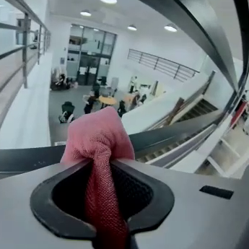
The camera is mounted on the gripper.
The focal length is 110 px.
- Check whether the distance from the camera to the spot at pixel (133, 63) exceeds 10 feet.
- yes
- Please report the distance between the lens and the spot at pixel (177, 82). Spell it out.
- eighteen feet
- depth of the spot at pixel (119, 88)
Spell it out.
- thirty-two feet
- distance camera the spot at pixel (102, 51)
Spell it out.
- twenty-three feet
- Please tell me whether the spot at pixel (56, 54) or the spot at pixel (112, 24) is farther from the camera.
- the spot at pixel (56, 54)
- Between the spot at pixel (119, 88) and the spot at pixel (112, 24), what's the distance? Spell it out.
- nineteen feet
